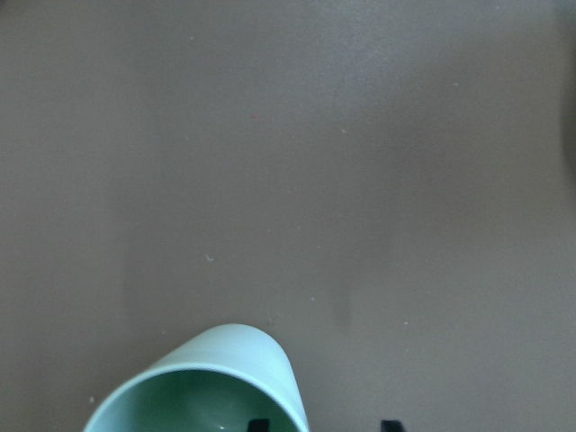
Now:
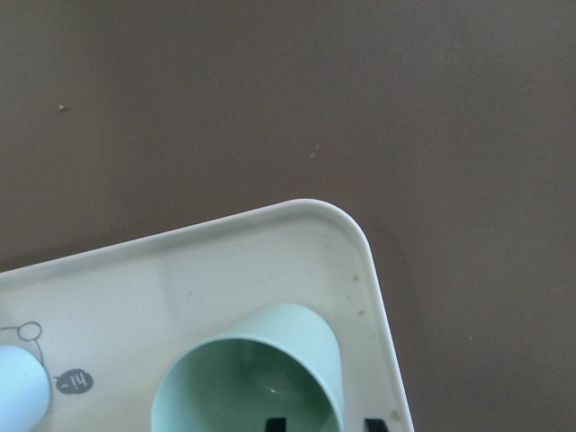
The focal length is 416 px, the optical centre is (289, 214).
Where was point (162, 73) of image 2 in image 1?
out of view
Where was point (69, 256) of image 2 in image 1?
out of view
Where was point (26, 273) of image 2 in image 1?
out of view
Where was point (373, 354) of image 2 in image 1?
out of view
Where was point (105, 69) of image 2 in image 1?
out of view
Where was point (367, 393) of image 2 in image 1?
out of view
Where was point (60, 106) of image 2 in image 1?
out of view
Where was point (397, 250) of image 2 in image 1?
out of view
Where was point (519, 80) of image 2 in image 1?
out of view
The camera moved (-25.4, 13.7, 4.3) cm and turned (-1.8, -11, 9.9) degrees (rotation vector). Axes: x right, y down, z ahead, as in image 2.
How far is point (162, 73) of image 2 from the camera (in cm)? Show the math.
Match in image 1: out of view, so can't triangulate
Depth ≈ 24.2 cm
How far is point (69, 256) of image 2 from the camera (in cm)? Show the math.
Match in image 1: out of view, so can't triangulate
Depth ≈ 25.8 cm
